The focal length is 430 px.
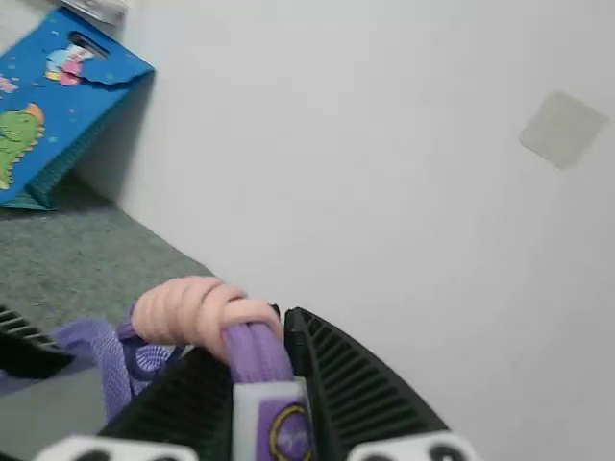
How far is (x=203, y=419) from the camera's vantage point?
8.4 cm

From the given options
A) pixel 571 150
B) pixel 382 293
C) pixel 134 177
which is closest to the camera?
pixel 571 150

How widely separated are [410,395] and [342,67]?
46.1 centimetres

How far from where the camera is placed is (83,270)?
0.509 m

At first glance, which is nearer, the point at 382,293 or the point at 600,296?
the point at 600,296

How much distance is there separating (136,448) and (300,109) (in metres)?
0.487

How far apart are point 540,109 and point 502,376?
0.286 metres

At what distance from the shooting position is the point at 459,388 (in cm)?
50.5

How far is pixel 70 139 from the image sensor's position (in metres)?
0.568

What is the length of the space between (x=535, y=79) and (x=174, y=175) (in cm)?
46.0

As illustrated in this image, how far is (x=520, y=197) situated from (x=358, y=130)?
0.613 ft

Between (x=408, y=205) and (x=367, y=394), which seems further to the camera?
(x=408, y=205)

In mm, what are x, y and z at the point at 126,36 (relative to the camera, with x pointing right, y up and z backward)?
(-265, 271, -608)

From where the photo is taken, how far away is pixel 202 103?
576mm

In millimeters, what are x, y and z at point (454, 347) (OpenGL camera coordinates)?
(158, -133, -499)

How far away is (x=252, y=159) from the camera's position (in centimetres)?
56.0

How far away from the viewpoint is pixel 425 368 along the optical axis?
518 mm

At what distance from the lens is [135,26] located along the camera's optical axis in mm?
599

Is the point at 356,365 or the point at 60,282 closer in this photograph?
the point at 356,365

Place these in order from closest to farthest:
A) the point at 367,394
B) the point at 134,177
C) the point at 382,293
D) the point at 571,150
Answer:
1. the point at 367,394
2. the point at 571,150
3. the point at 382,293
4. the point at 134,177

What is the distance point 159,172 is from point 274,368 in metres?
0.579

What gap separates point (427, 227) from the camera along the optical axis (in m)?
0.485

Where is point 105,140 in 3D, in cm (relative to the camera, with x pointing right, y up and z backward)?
(-31.6, 13.6, -65.3)
